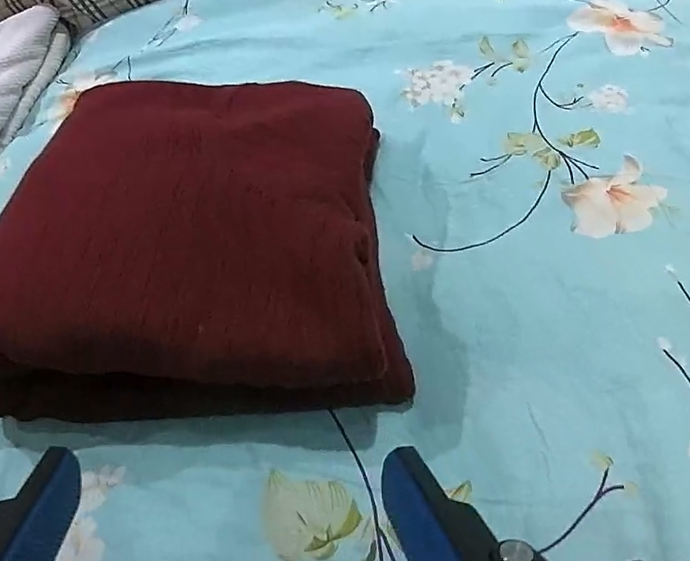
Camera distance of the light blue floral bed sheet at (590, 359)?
About 7.0 inches
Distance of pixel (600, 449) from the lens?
About 5.9 inches
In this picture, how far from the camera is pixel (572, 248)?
About 8.7 inches
